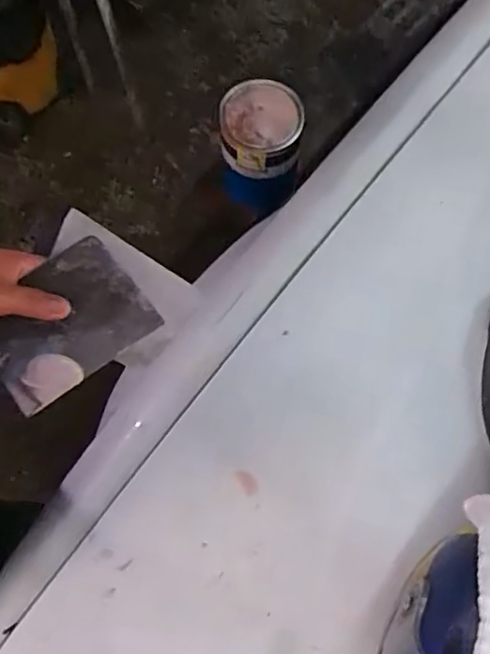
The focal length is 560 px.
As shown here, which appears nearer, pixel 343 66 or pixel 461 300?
pixel 461 300

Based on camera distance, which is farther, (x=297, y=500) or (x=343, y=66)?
(x=343, y=66)

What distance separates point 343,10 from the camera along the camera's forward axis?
1.995m

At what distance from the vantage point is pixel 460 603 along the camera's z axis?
0.431 metres

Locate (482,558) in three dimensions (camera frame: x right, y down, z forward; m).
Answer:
(0.189, 0.184, 0.429)

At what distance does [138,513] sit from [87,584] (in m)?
0.098

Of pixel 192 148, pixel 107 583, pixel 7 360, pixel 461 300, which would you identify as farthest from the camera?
pixel 192 148

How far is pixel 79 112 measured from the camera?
190.4 centimetres

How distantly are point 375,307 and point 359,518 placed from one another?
269 millimetres

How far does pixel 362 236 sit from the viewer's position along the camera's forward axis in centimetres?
77.1

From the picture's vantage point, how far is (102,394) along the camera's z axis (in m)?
1.241

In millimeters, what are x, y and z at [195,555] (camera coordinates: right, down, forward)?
(-58, 269, 648)

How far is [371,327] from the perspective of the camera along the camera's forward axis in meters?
0.730

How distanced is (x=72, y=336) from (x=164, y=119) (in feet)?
5.247

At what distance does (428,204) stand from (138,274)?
443 millimetres

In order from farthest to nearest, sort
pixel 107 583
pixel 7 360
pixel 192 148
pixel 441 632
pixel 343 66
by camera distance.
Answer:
pixel 192 148
pixel 343 66
pixel 107 583
pixel 7 360
pixel 441 632

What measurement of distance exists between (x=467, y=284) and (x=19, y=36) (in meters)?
1.612

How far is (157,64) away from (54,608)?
1.970m

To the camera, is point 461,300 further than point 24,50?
No

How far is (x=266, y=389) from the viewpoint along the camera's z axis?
0.718 meters

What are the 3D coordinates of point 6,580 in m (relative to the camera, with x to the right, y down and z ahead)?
(-0.295, 0.314, 0.690)

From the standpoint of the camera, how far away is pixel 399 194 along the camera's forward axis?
2.588ft

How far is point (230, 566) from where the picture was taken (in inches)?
25.29
